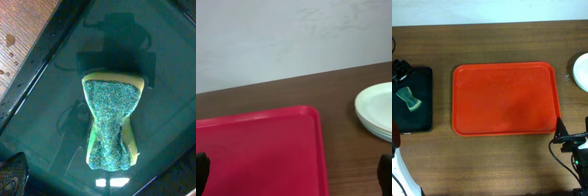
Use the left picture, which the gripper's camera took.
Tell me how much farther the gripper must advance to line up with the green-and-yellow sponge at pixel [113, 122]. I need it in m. Approximately 0.062 meters
